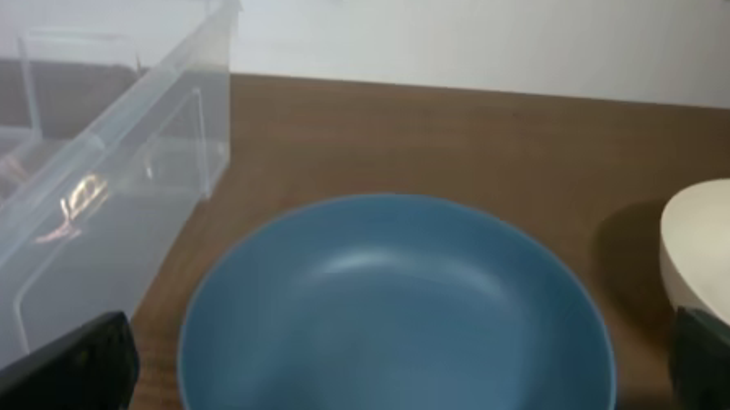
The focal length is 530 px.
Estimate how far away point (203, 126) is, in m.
0.37
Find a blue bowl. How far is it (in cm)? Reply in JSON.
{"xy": [392, 325], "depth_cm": 31.4}
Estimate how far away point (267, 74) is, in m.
0.63
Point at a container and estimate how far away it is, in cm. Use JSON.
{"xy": [53, 84], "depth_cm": 44.4}
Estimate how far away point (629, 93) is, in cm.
62.5
